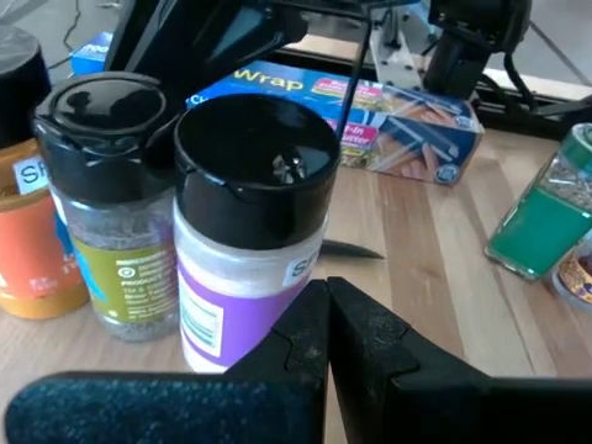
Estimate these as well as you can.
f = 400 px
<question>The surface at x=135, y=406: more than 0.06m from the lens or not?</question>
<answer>no</answer>
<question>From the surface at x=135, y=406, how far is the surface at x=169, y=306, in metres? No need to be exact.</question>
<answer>0.14</answer>
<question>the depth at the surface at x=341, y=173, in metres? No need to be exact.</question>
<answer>0.35</answer>
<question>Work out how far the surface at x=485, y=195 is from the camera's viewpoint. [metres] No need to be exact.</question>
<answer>0.37</answer>
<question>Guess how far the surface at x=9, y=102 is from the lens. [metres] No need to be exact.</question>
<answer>0.11</answer>
